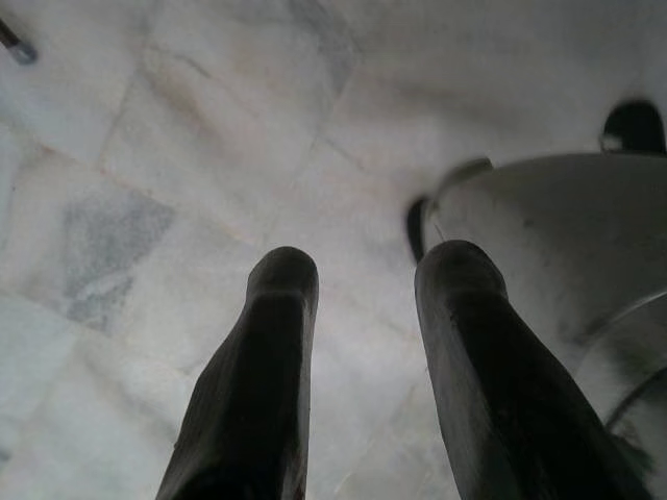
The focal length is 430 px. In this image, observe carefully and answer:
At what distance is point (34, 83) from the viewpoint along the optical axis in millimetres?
585

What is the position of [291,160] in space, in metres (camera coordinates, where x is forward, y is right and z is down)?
(0.569, -0.061, -0.116)

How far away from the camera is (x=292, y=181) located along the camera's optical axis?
574mm

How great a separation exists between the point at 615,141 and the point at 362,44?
0.34 metres

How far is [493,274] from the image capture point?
8.7 cm

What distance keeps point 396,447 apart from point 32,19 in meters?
0.79

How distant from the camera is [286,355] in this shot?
0.211 feet

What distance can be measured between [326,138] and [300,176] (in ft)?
0.20

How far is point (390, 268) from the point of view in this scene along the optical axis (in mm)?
585

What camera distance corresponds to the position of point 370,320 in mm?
602

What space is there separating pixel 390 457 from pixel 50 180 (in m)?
0.64

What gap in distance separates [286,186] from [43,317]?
434mm

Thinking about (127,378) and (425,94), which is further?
(127,378)

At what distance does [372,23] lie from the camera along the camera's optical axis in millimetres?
533

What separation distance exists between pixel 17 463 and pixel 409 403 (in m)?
0.66

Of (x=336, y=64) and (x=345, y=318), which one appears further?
(x=345, y=318)

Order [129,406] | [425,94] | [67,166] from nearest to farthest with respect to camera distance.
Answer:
[425,94]
[67,166]
[129,406]

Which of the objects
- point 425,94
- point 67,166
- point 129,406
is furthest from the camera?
point 129,406

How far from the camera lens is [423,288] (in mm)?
92

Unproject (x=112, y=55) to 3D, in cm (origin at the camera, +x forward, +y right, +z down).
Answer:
(56.9, -30.3, -25.9)

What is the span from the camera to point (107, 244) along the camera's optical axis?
2.021 feet

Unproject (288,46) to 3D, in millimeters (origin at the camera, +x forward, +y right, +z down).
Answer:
(547, -63, -260)

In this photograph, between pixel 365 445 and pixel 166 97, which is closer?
pixel 166 97
